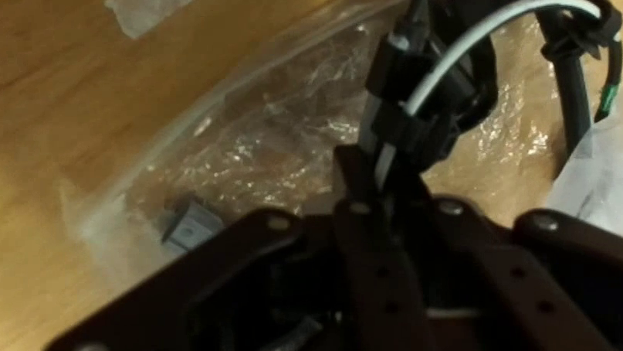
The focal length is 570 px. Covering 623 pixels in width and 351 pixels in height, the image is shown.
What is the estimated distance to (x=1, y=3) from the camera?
0.15 meters

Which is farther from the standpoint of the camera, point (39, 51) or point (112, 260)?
point (112, 260)

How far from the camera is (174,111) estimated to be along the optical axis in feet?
0.59

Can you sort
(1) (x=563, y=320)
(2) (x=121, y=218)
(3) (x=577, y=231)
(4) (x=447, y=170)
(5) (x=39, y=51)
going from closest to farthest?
(1) (x=563, y=320), (3) (x=577, y=231), (5) (x=39, y=51), (2) (x=121, y=218), (4) (x=447, y=170)

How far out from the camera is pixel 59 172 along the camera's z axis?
0.578 ft

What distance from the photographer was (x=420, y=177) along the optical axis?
15.0cm

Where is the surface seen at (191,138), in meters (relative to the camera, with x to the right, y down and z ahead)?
(-0.041, -0.012, 0.188)

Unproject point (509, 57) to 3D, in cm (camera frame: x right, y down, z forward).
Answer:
(7.8, -4.7, 22.5)

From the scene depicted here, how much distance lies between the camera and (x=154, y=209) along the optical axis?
0.635ft

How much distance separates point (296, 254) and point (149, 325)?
0.121ft

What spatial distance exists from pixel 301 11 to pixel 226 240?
0.10 meters

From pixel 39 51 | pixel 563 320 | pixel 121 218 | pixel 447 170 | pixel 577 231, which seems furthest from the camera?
pixel 447 170

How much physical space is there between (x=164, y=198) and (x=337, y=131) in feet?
0.21

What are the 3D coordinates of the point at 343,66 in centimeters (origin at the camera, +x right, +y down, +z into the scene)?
(1.1, -3.8, 19.6)

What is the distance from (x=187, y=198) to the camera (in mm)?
196

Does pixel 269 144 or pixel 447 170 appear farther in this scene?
pixel 447 170

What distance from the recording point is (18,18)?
152mm

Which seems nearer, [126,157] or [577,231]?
[577,231]

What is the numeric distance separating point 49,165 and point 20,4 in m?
0.05

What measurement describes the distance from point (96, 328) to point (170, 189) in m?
0.11

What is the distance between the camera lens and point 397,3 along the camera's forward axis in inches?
7.57

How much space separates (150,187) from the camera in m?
0.19

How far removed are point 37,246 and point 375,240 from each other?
0.13 metres
